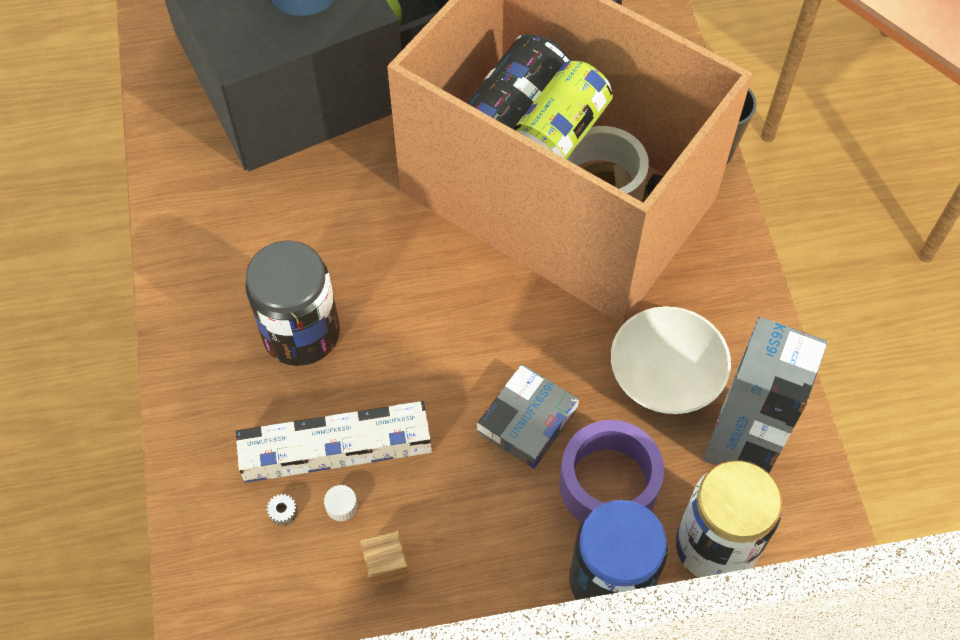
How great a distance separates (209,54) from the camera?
1338 mm

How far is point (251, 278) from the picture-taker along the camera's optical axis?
4.057 feet

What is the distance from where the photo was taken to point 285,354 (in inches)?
51.44

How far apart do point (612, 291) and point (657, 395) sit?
11.8 centimetres

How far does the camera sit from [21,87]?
8.293ft

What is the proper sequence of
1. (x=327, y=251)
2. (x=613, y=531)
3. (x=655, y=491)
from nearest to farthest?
(x=613, y=531)
(x=655, y=491)
(x=327, y=251)

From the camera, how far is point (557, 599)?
1.214 m

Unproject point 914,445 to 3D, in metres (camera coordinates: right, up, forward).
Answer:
(0.744, -0.215, 2.155)

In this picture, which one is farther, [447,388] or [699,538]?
[447,388]

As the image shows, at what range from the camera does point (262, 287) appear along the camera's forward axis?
1232 millimetres

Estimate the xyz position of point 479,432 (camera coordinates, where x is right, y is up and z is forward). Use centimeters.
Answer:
(-0.1, -11.5, 129.1)

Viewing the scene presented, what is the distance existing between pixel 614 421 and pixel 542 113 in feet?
1.040

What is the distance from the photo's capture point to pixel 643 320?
4.362ft

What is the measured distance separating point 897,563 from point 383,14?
890 mm

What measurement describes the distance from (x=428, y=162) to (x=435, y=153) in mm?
27

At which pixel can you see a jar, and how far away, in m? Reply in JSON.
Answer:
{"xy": [566, 108], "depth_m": 1.266}

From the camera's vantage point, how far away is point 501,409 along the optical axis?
1279mm

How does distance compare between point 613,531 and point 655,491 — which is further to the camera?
point 655,491
